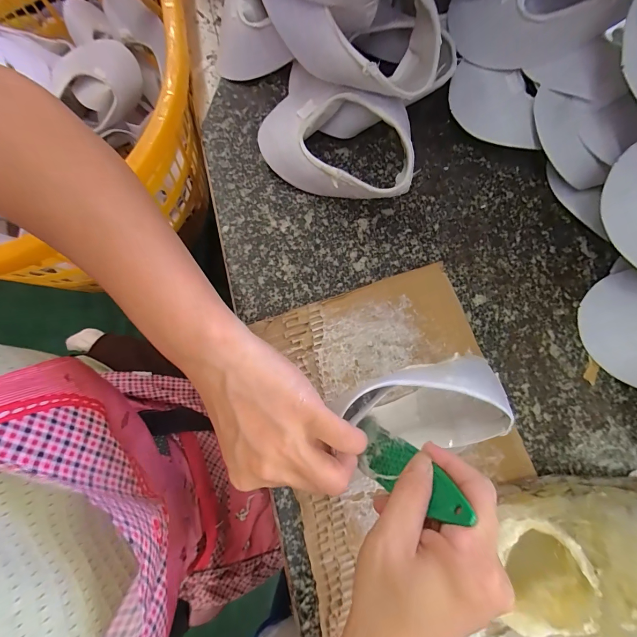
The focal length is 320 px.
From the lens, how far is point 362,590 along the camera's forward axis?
0.15 m

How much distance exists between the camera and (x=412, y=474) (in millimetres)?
179

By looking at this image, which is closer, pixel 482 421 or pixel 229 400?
pixel 229 400

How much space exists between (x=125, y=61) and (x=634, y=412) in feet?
2.78

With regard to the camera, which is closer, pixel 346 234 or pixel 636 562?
pixel 636 562

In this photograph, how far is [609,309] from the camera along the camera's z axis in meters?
0.30

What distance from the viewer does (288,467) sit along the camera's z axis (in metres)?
0.17

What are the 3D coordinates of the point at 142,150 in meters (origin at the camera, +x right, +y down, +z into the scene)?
(-0.176, -0.168, 0.321)

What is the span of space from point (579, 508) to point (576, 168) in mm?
313

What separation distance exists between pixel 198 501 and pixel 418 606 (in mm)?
278

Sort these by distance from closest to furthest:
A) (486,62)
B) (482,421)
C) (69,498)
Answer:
(69,498), (482,421), (486,62)

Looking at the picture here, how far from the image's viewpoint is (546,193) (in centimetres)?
34.4

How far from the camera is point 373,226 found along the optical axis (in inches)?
12.94

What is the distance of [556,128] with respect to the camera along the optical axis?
31.8cm

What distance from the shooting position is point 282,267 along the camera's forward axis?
31.7cm

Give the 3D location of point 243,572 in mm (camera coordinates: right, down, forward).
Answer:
(-83, 279, 353)

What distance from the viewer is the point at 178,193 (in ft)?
1.47

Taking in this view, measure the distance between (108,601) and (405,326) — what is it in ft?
0.91

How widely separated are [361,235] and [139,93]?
548 millimetres

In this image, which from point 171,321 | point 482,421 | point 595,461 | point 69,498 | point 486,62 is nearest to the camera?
point 171,321

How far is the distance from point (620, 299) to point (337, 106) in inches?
12.83

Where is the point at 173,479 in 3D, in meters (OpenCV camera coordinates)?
(-0.141, 0.158, 0.314)

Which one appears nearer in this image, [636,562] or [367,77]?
[636,562]
